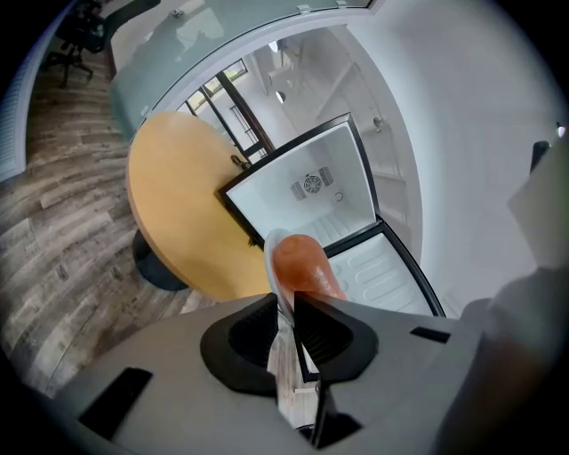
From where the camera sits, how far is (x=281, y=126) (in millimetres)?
3702

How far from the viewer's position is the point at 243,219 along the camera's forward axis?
1.522 feet

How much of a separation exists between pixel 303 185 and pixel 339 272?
0.415 m

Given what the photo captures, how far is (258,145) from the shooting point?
99.3 cm

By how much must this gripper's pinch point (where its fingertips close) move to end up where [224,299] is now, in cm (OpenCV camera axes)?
(-14.6, 11.5, 16.2)

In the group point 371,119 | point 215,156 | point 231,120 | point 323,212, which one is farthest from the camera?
point 231,120

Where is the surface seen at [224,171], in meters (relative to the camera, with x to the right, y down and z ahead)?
(-0.275, -0.252, 0.559)

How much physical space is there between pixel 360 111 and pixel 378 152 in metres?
1.083

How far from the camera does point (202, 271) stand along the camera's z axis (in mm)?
257

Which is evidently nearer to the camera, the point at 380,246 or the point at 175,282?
the point at 380,246

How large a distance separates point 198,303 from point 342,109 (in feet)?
15.975

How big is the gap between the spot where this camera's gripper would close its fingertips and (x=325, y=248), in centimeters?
45.7

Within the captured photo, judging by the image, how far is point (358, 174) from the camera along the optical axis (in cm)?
42.0

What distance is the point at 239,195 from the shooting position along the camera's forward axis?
44.2cm

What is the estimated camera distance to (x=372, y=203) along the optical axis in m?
0.445

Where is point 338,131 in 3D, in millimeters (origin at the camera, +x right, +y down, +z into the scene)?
(170, -305, 356)

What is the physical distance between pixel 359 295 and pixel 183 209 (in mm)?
564

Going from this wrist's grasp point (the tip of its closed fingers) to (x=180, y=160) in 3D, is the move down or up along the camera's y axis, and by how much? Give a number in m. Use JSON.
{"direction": "up", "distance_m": 0.256}

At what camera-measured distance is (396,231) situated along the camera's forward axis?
2.916 meters

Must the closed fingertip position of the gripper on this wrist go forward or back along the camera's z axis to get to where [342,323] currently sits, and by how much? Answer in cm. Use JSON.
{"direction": "back", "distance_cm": 5.6}

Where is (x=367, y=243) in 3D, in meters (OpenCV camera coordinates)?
(0.303, 0.062, 0.443)

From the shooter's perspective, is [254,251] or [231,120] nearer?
[254,251]

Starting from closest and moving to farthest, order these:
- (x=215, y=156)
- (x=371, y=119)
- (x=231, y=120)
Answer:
1. (x=215, y=156)
2. (x=371, y=119)
3. (x=231, y=120)

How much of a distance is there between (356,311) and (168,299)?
105.6 cm

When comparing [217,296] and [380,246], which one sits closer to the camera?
[217,296]

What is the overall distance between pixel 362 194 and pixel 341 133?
236 mm

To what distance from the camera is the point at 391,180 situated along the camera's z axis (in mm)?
2660
